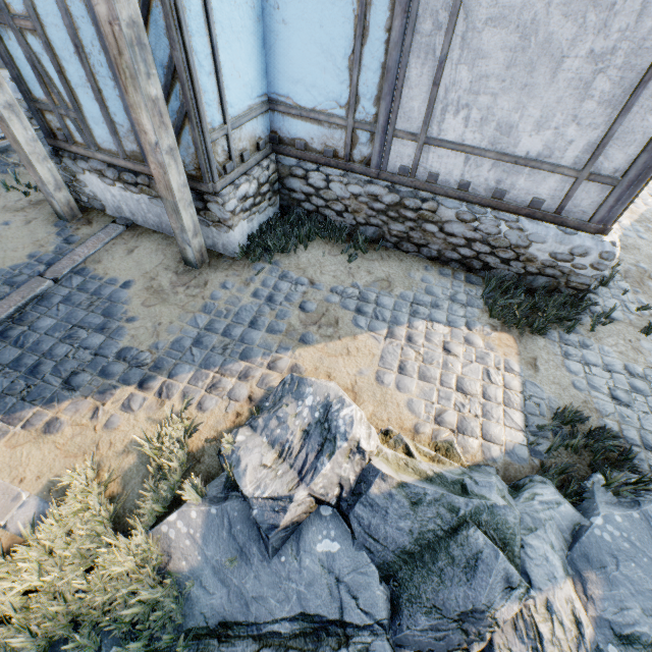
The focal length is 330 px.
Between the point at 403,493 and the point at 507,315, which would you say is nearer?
the point at 403,493

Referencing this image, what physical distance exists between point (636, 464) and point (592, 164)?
330 cm

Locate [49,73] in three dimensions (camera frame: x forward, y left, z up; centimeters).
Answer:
(415, 352, 321)

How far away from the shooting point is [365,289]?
484cm

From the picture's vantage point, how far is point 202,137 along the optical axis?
390 cm

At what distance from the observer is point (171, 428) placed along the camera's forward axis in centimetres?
324

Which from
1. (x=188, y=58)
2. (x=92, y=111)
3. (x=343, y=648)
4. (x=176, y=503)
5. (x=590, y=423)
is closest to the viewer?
(x=343, y=648)

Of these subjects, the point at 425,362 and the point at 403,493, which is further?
the point at 425,362

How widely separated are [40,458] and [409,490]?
342 cm

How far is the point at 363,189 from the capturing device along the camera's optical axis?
498cm

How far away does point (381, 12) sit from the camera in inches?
144

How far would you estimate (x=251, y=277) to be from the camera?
4.87 m

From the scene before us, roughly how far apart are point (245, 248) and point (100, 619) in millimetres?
4356

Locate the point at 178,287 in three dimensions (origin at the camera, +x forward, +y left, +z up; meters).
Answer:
(4.65, 2.10, 0.55)

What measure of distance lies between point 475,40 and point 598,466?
4621 millimetres

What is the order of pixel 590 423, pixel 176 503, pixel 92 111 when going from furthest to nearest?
1. pixel 92 111
2. pixel 590 423
3. pixel 176 503

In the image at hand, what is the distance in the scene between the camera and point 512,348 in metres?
4.28

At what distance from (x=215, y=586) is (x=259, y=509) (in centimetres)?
60

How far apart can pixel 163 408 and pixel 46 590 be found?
1563 mm

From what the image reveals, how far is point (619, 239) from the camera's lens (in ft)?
19.9

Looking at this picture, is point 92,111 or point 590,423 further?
point 92,111

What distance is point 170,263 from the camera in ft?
16.3

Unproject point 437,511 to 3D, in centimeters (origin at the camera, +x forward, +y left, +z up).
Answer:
(255, -87, -145)
